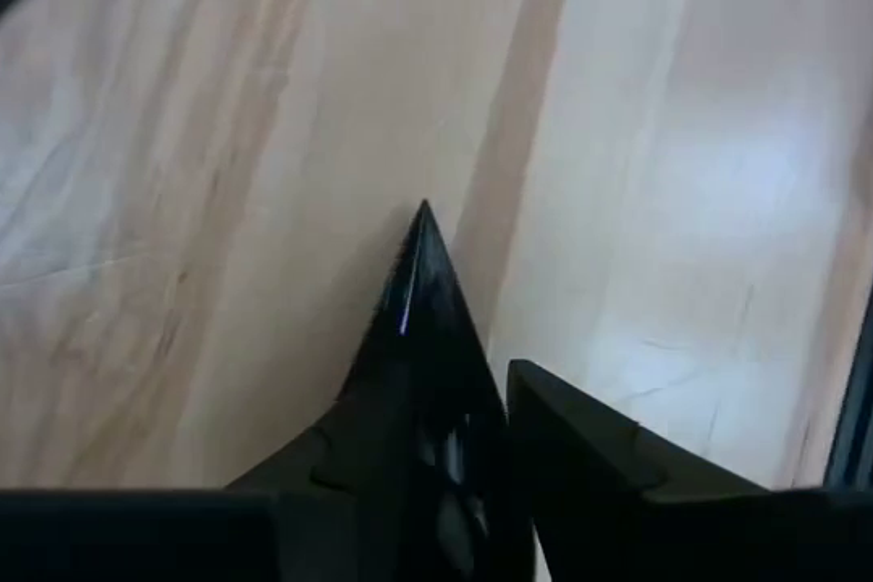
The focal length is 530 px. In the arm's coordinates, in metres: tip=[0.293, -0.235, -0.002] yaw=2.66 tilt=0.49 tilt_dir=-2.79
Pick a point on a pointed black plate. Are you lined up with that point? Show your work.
Pointed black plate: at (417, 372)
Where the gripper would land: (460, 387)
Error right in the image ≈ -0.011 m
Error up in the image ≈ 0.004 m
Image right, in the arm's axes = (cos(yaw), sin(yaw)) = (cos(2.66), sin(2.66)) = (-0.886, 0.463)
Image up, in the arm's axes = (-sin(yaw), cos(yaw)) = (-0.463, -0.886)
Move = error right * image right + error up * image up = -0.011 * (-0.886, 0.463) + 0.004 * (-0.463, -0.886) = (0.008, -0.009) m
Target = tip + move = (0.293, -0.235) + (0.008, -0.009) = (0.301, -0.244) m
Length of the move = sqrt(0.008^2 + (-0.009)^2) = 0.012 m
Lined up (within 0.02 m)? 0.012 < 0.02, so yes
